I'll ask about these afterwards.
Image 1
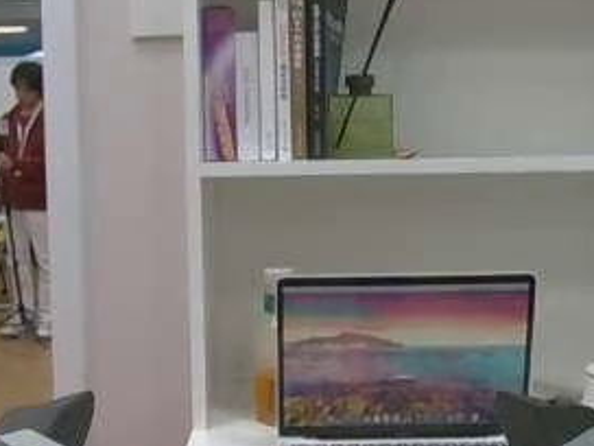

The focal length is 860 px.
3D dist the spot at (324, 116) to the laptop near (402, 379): 351 mm
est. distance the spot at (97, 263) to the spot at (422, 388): 567 mm
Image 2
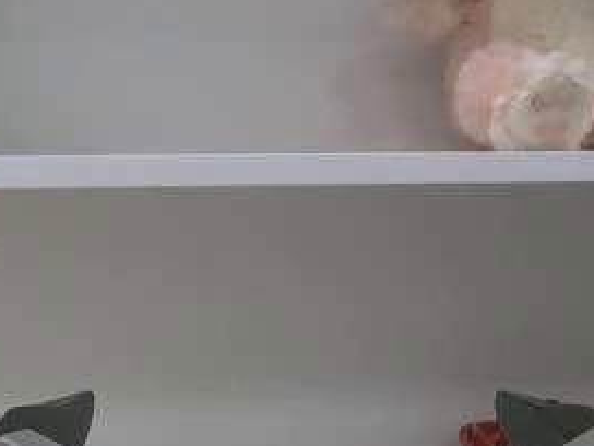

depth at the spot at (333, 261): 738 mm
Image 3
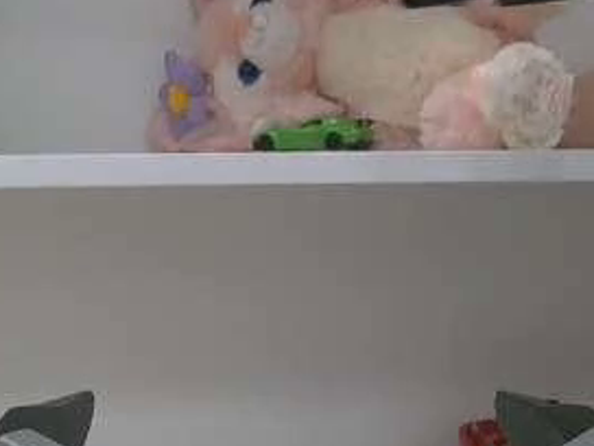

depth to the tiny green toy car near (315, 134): 556 mm
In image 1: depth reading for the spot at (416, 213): 1327 mm
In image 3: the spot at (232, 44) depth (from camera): 625 mm
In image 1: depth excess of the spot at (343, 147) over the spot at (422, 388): 167 mm
